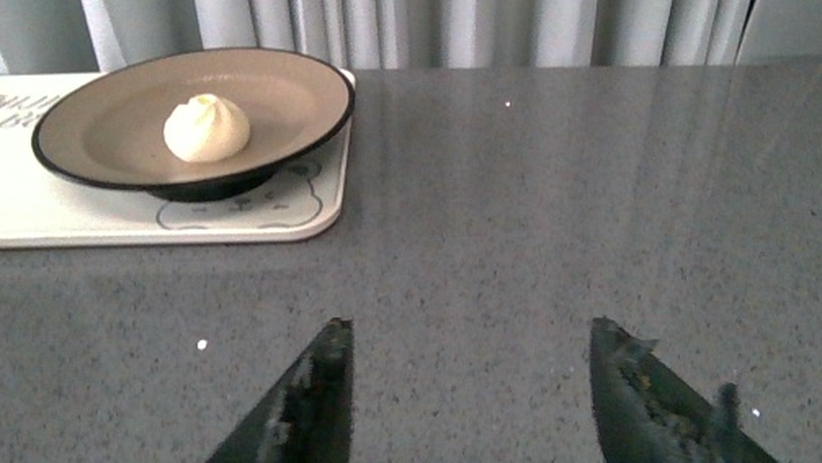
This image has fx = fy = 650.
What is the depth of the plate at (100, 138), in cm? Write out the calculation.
Real size: about 21.9 cm
Opposite edges: (32, 145), (352, 109)
Apparent size = sqrt((352 - 32)^2 + (145 - 109)^2) = 322 px
Distance from the camera = focal length * real size / apparent size = 650 * 21.9 / 322 = 44.2 cm
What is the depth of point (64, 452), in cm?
29.0
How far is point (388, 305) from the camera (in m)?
0.370
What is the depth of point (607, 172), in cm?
49.6
